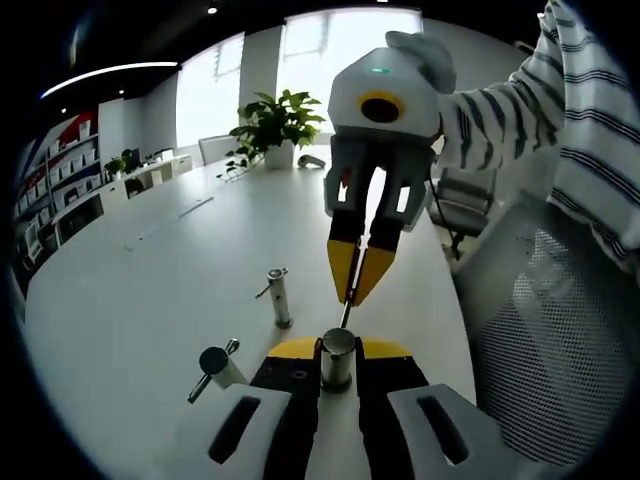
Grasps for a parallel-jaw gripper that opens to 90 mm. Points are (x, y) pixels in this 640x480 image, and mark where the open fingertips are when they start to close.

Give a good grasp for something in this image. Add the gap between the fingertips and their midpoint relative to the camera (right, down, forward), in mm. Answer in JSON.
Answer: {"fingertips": [[262, 297], [298, 302]], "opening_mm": 34, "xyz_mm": [-49, 49, 180]}

